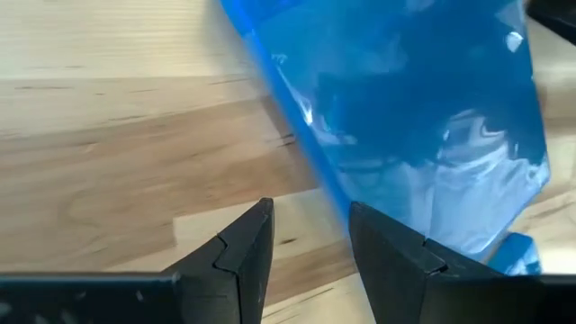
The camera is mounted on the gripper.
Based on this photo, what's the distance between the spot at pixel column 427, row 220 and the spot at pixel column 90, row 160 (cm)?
Around 14.9 cm.

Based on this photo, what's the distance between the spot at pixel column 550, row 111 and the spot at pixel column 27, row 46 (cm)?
Around 25.5 cm.

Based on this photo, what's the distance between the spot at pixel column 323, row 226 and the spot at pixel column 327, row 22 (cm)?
Around 7.9 cm.

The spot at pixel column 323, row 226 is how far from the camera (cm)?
11.5 cm from the camera.

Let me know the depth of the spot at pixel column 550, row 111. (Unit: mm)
I'd estimate 183 mm.

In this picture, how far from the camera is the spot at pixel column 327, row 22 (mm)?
Estimated at 111 mm.

